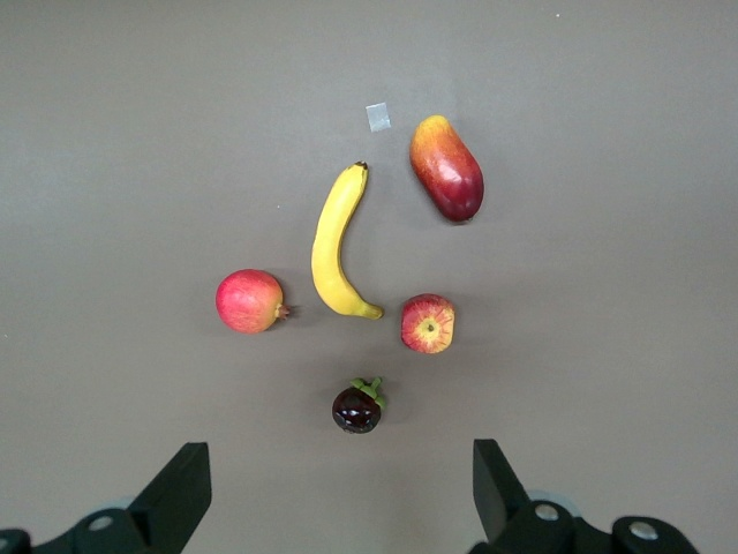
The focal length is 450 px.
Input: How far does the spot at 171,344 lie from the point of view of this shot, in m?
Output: Roughly 0.599 meters.
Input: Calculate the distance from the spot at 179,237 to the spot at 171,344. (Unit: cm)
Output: That's roughly 14.6 centimeters.
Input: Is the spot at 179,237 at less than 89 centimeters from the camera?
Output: yes
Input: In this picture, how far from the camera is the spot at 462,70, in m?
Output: It's roughly 0.512 meters from the lens.
